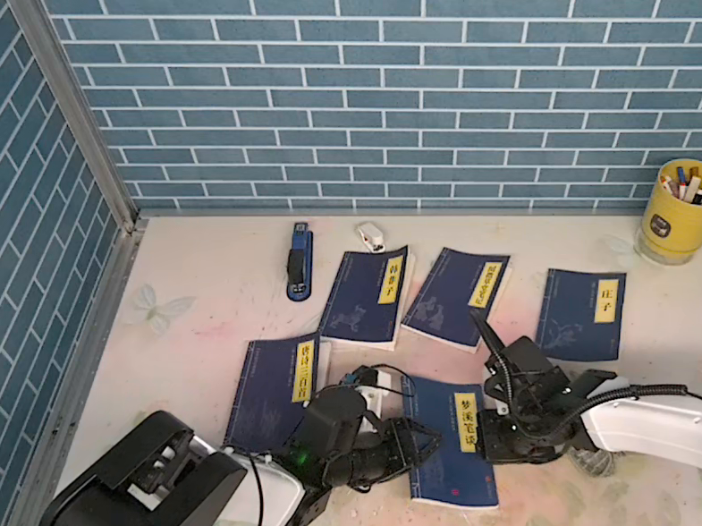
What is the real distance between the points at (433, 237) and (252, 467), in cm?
68.5
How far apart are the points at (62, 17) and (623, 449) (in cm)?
96.7
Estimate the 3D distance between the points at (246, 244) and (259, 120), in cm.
22.6
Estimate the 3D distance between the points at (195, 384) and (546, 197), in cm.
70.8
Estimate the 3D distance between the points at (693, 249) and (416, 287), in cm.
48.3
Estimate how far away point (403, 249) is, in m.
1.120
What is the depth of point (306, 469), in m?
0.745
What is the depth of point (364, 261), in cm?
114.7
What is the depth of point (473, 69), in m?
1.037
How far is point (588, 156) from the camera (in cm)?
117.3
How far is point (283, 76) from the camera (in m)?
1.048
